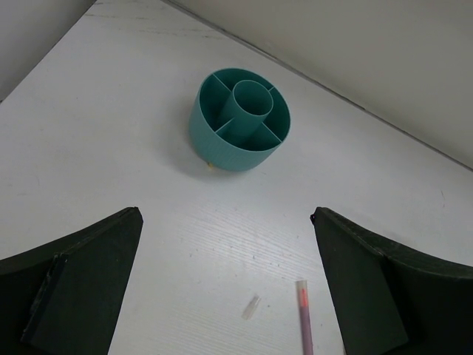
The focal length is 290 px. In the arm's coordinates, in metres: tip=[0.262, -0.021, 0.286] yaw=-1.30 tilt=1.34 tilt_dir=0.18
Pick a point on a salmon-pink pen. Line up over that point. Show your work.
Salmon-pink pen: at (301, 285)
Spot straight below the gripper: (162, 277)
Error right in the image: about 0.215 m
Error up in the image: about -0.005 m
Image right, in the arm's axes = (cos(yaw), sin(yaw)) = (cos(-1.30), sin(-1.30)) = (0.267, -0.964)
Image up, in the arm's axes = (-sin(yaw), cos(yaw)) = (0.964, 0.267)
Move = error right * image right + error up * image up = 0.215 * (0.267, -0.964) + (-0.005) * (0.964, 0.267) = (0.053, -0.209) m
Target = tip + move = (0.262, -0.021) + (0.053, -0.209) = (0.315, -0.230) m
Length of the move = sqrt(0.053^2 + (-0.209)^2) = 0.216 m
Lined up before moving (within 0.02 m)? 0.216 >= 0.02, so no
